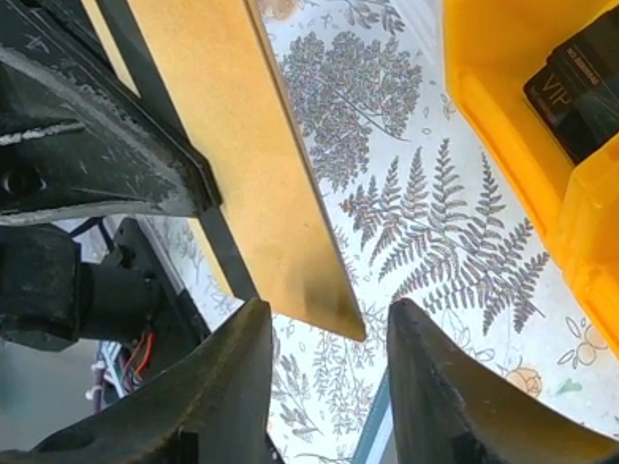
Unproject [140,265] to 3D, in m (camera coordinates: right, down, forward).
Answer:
(-0.150, 0.029, 0.613)

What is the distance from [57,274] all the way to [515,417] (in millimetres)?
474

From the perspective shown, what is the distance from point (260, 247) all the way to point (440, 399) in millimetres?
78

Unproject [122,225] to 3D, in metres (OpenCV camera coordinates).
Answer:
(-0.176, -0.006, 0.653)

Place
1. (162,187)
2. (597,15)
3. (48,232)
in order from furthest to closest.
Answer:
1. (48,232)
2. (597,15)
3. (162,187)

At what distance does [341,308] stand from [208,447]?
0.248 feet

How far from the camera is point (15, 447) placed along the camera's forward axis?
0.763 m

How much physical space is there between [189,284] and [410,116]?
0.810 ft

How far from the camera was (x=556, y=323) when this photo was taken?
31.9cm

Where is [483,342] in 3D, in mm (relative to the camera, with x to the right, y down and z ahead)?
(89, 56, 347)

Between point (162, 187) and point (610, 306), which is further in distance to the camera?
point (610, 306)

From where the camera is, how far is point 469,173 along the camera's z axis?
374 millimetres

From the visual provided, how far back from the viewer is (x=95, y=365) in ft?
2.148

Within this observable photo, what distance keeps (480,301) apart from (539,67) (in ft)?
0.405

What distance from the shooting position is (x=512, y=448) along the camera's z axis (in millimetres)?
67

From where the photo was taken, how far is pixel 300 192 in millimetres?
134

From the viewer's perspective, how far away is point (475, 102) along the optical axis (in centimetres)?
32.7

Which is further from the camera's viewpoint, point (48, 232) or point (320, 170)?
point (48, 232)

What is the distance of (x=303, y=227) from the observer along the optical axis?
0.462 ft

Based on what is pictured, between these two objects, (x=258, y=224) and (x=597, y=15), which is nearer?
(x=258, y=224)

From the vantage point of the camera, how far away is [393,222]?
16.11 inches

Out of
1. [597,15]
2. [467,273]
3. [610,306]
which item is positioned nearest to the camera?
[610,306]
